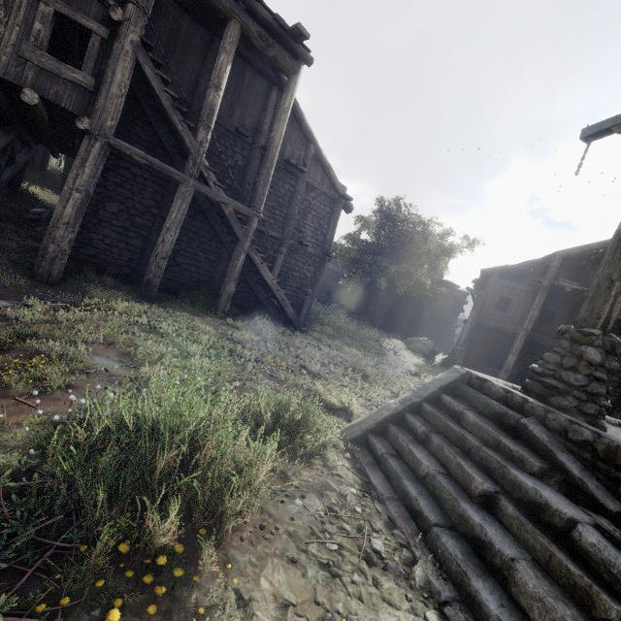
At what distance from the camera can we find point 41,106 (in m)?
7.31

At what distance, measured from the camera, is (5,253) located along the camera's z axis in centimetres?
842

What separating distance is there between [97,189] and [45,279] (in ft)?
12.1

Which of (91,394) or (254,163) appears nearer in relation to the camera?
(91,394)

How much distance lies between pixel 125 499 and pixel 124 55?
1007cm

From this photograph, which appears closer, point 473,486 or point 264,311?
point 473,486

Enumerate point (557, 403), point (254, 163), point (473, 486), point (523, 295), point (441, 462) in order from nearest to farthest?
point (473, 486), point (441, 462), point (557, 403), point (254, 163), point (523, 295)

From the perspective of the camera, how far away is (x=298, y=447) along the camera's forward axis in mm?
3748

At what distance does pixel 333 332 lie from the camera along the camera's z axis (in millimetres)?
15617

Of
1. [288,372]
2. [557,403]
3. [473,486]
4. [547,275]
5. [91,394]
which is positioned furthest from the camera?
[547,275]

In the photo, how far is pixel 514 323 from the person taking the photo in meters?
19.6

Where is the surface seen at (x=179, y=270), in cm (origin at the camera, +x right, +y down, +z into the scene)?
(-500, -154, 1190)

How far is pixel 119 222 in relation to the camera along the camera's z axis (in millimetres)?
10398

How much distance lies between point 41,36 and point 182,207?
446 centimetres

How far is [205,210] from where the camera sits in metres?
11.7

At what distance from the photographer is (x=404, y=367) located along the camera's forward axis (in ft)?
46.3

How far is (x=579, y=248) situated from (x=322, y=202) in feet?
45.9

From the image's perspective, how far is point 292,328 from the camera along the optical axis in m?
13.9

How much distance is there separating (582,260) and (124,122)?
2530 centimetres

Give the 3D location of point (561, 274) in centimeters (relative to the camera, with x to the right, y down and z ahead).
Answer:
(1347, -195, 1667)

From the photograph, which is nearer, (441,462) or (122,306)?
(441,462)

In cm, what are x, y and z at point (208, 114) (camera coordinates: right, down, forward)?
(-302, -578, 917)

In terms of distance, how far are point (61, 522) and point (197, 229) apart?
1113cm
